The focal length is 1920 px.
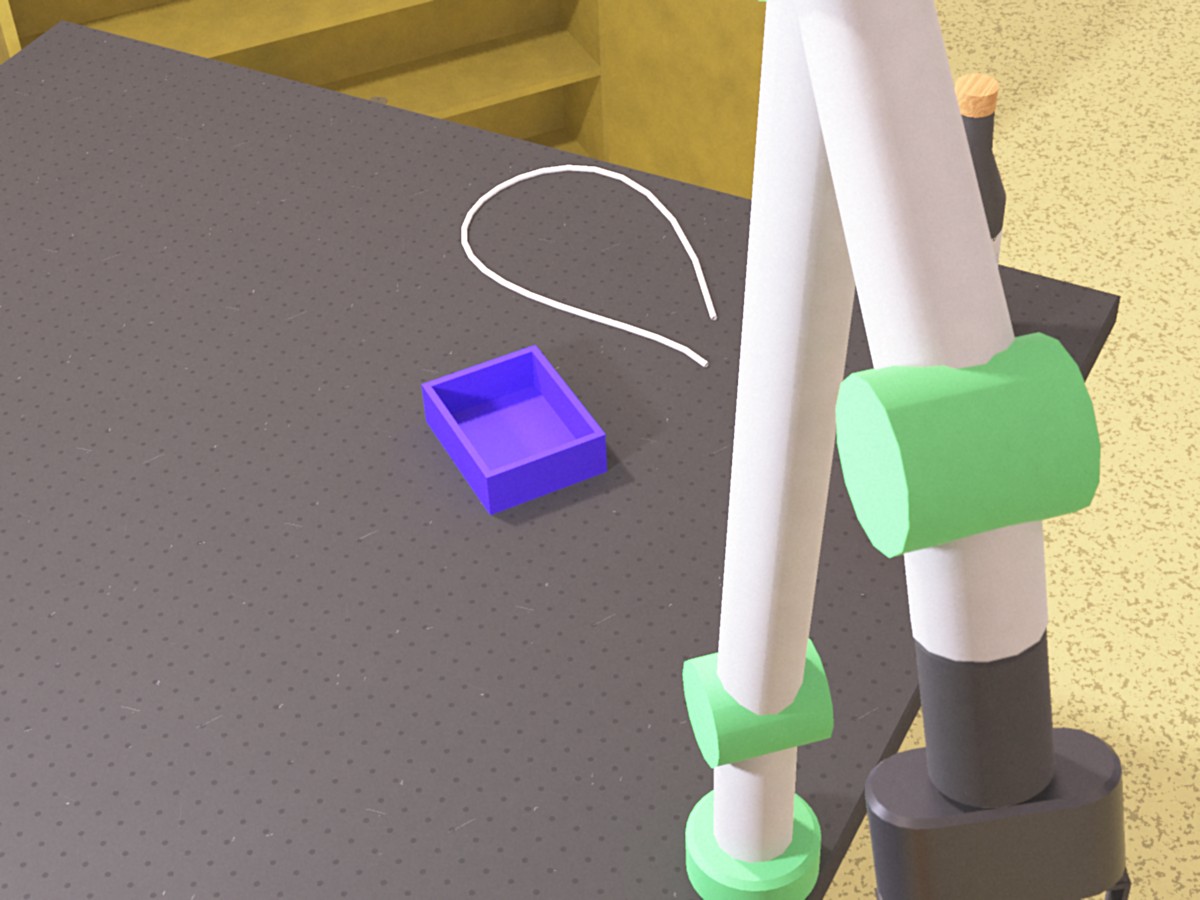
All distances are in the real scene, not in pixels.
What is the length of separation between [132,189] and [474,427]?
46.2 centimetres

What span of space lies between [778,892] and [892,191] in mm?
585

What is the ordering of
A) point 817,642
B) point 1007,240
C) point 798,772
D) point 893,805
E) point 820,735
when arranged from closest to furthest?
point 893,805 < point 820,735 < point 798,772 < point 817,642 < point 1007,240

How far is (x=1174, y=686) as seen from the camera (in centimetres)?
233.8

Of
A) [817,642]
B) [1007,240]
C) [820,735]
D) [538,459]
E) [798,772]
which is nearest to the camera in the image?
[820,735]

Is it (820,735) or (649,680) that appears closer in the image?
(820,735)

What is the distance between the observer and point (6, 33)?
211.7 cm

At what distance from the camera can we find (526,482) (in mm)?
1372

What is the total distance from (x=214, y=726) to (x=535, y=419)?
35.1 cm

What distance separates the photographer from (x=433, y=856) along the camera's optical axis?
1158 millimetres

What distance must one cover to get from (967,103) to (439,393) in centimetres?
43.6

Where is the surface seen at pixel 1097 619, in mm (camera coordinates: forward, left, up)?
(2423, -626, -213)

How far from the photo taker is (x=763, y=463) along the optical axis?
865mm

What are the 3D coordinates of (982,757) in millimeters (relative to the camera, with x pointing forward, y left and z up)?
(656, -130, -105)

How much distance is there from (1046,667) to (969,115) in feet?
2.517

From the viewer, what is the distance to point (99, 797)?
1.200m

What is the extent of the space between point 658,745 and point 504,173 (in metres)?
0.657

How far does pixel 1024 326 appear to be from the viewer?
1511 mm

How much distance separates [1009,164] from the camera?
125.06 inches

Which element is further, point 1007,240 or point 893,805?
point 1007,240

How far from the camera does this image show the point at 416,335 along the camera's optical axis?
1.531 m

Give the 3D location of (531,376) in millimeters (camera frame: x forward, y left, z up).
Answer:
(1469, 52, 56)

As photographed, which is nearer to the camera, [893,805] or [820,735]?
[893,805]
